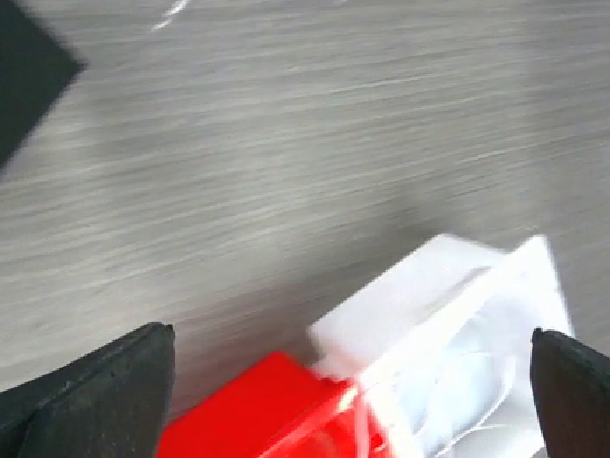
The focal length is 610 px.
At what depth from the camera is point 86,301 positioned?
0.284 metres

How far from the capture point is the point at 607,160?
42.0 centimetres

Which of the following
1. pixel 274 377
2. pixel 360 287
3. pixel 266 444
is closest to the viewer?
pixel 266 444

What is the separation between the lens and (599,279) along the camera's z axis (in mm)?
442

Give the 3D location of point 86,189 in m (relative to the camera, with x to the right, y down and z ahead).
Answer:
(-0.095, -0.017, 0.275)

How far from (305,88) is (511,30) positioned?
142 millimetres

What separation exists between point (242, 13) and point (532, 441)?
0.317 m

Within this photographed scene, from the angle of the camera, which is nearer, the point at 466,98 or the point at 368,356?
the point at 368,356

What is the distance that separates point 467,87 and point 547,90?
67mm

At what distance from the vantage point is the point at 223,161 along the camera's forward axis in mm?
299

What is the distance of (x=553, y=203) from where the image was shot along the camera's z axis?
0.405 m

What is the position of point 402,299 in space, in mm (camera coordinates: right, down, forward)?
(52, 37, 316)

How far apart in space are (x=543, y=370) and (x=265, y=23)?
0.222m

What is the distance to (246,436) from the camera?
270 millimetres

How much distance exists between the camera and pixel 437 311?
0.279 meters

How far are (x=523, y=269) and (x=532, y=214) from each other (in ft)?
0.361

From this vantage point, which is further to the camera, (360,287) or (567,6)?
(567,6)

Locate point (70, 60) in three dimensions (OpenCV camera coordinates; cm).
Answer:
(-9.3, -6.7, 25.4)

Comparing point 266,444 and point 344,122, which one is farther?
point 344,122

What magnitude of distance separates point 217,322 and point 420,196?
5.40 inches

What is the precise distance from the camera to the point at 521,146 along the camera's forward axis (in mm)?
382

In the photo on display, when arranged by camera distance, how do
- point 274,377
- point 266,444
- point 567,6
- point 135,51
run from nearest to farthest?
point 266,444
point 135,51
point 274,377
point 567,6

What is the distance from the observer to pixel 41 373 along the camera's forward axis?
11.06 inches
